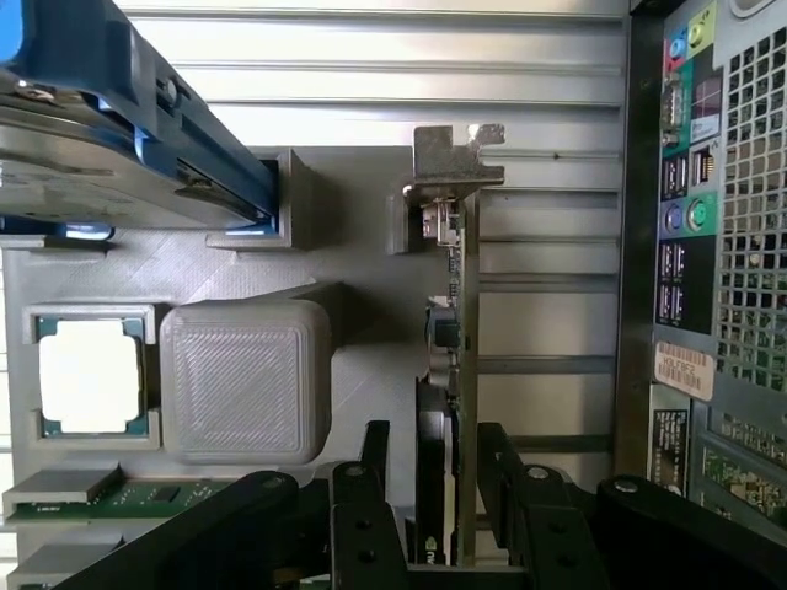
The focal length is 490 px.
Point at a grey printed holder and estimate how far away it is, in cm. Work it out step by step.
Pixel: (245, 381)
Edges: (161, 381), (330, 381)
Size in the image = 330 - 161 = 169 px
Actual size ≈ 2.9 cm
Depth = focal length * actual size / size in the image = 490 * 2.9 / 169 = 8.4 cm
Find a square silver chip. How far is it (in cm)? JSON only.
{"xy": [89, 374], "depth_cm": 20.8}
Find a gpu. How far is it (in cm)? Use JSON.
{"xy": [444, 331], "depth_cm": 15.0}
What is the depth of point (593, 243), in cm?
23.0
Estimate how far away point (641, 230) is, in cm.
21.1
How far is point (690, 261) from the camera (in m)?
0.188
